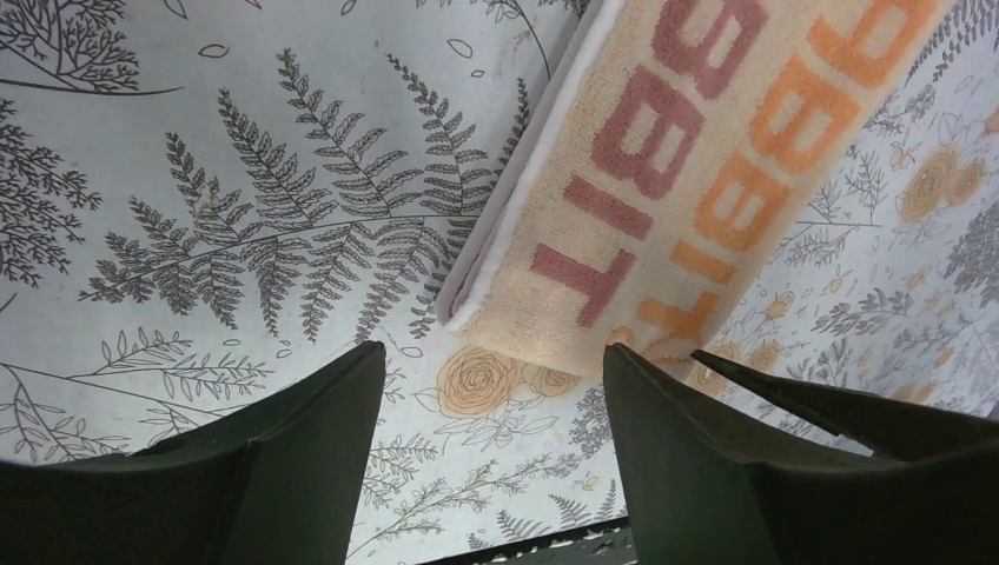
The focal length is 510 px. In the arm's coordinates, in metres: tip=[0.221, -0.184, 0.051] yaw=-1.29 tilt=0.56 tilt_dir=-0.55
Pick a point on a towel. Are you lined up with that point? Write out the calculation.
Towel: pixel (713, 94)
Spot straight below the gripper: (440, 283)
Offset right in the picture ≈ 0.100 m
Offset up in the picture ≈ 0.063 m
Picture right, in the arm's axes = (cos(yaw), sin(yaw)) = (cos(-1.29), sin(-1.29)) = (0.277, -0.961)
Picture up, in the arm's axes = (-sin(yaw), cos(yaw)) = (0.961, 0.277)
Move = offset right * picture right + offset up * picture up = 0.100 * (0.277, -0.961) + 0.063 * (0.961, 0.277) = (0.088, -0.079) m
Goal = tip + move = (0.221, -0.184) + (0.088, -0.079) = (0.309, -0.263) m
Length of the move = sqrt(0.088^2 + (-0.079)^2) = 0.118 m
Lined up (within 0.02 m)? 0.118 >= 0.02, so no
